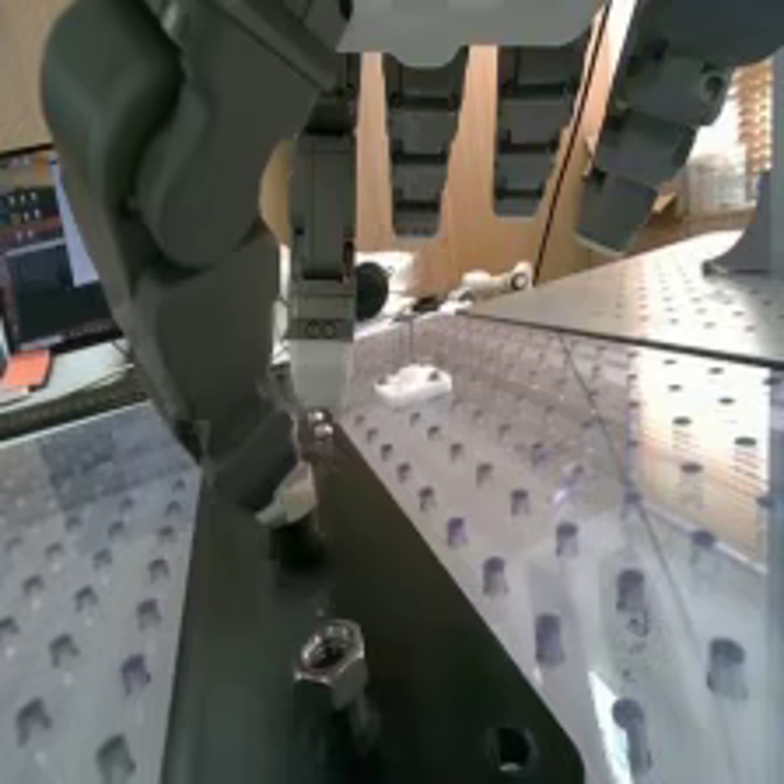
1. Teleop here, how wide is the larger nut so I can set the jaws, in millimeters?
12
